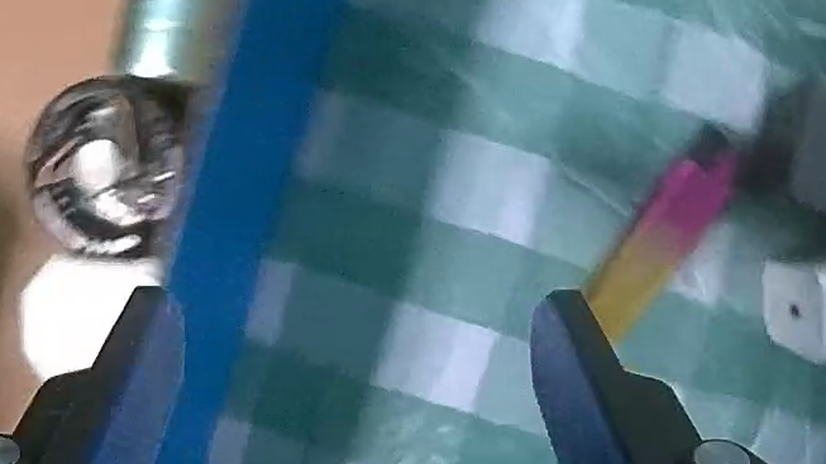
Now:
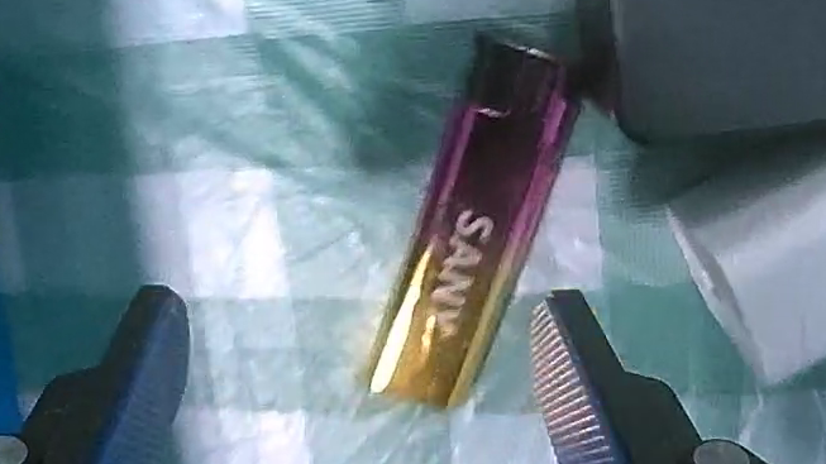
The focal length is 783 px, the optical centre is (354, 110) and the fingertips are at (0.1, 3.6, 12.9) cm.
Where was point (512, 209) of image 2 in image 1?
[689, 233]
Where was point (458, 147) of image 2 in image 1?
[670, 187]
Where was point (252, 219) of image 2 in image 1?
[524, 185]
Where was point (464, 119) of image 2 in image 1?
[680, 171]
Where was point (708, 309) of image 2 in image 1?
[765, 339]
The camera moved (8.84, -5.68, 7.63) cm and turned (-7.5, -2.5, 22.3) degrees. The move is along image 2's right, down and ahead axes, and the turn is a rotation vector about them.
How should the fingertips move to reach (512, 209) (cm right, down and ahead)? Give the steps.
Match in image 1: (689, 233)
Lens distortion: large, but it has little effect on this depth
With the camera's turn undone = (689, 233) rotated by (7.5, 2.5, -22.3) degrees = (731, -12)
Disparity in y = -12 - 209 = -221 px
Pixels from centre = -12 - 110 = -122 px
Depth = (focal length · move down - pixels from centre · move ahead) / disparity = (783 · (-5.68) - (-122) · 7.63) / (-221) = (-4447.44 - (-930.86)) / (-221) = -3516.58 / (-221) = 15.9 cm
Right of the camera = (x - centre x) · depth / focal length = (512 - 354) · 15.9 / 783 = 3.2 cm
Down from the camera = (y - centre y) · depth / focal length = (209 - 110) · 15.9 / 783 = 2.0 cm
Offset = (right, down, depth) - fingertips = (3.2, 2.0, 15.9) - (0.1, 3.6, 12.9) = (3.1, -1.6, 3.0) cm
Between the fingers? no
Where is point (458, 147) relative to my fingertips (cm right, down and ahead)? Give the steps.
Match in image 1: (670, 187)
Lens distortion: too large to triangulate
Depth by eye ≈ 15.5 cm
Right of the camera = (x - centre x) · depth / focal length = (458 - 354) · 15.5 / 783 = 2.1 cm
Down from the camera = (y - centre y) · depth / focal length = (147 - 110) · 15.5 / 783 = 0.7 cm
Offset = (right, down, depth) - fingertips = (2.1, 0.7, 15.5) - (0.1, 3.6, 12.9) = (2.0, -2.9, 2.6) cm
Between the fingers? no
